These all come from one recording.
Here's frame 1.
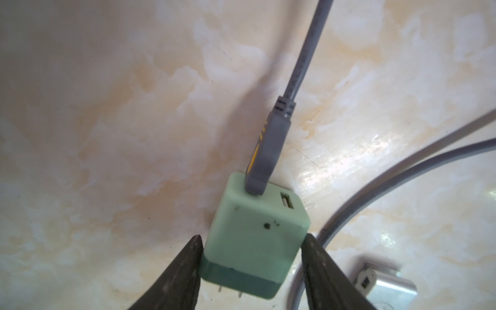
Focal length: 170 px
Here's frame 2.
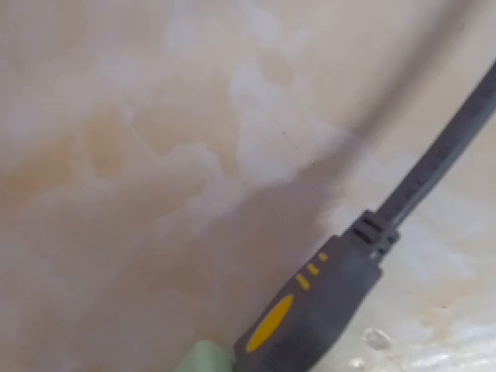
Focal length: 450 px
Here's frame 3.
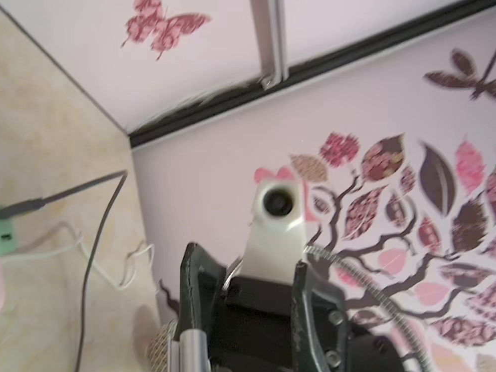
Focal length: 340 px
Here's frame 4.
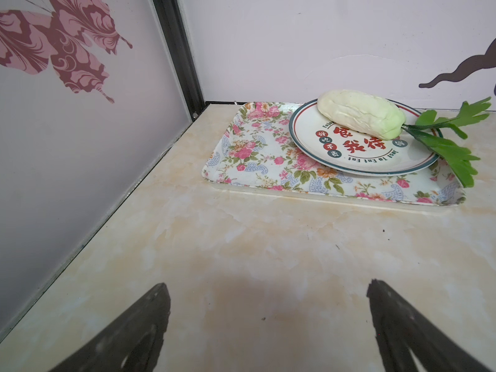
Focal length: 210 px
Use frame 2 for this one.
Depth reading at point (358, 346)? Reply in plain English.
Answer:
10.4 cm, roughly.
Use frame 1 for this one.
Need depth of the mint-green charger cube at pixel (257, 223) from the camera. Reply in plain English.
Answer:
It's 7.1 cm away.
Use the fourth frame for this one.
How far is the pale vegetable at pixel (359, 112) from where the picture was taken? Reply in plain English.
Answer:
27.1 cm, roughly.
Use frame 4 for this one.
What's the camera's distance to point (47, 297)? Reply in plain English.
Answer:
Roughly 20.0 cm from the viewpoint.
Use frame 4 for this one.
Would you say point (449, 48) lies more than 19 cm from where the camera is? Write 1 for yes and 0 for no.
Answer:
1
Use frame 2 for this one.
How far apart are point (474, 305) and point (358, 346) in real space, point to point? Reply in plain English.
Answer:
roughly 2.5 cm
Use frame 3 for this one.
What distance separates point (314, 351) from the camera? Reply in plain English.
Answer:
Its depth is about 15.0 cm.
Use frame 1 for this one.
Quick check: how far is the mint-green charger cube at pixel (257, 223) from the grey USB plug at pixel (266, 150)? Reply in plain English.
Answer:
It's about 2.8 cm.
